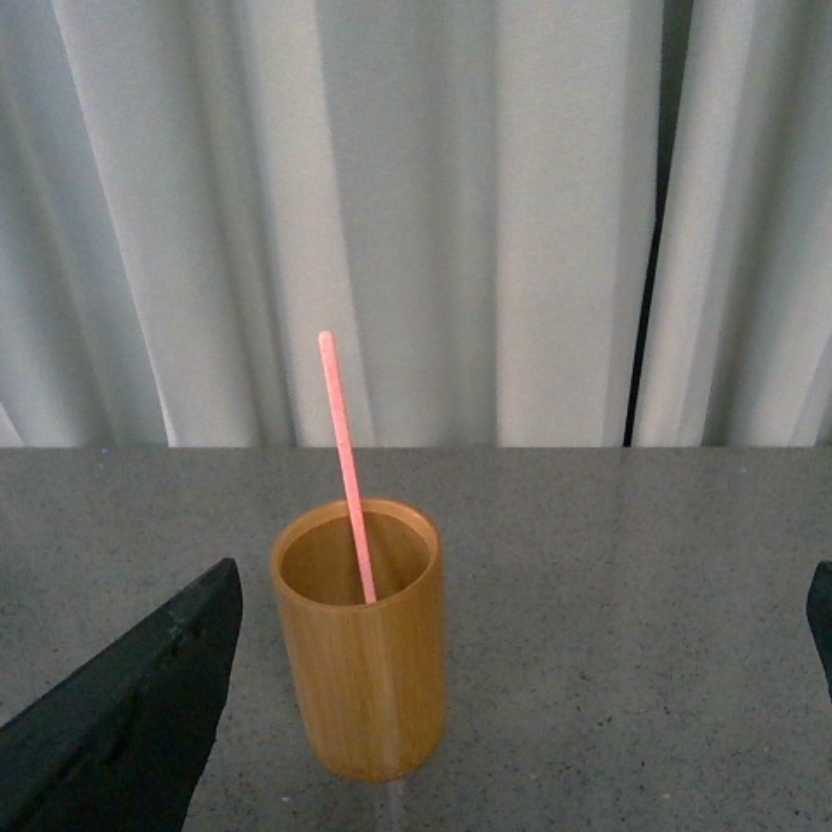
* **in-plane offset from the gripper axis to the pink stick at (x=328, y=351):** 0.073 m left and 0.073 m down
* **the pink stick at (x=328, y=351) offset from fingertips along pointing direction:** 0.245 m
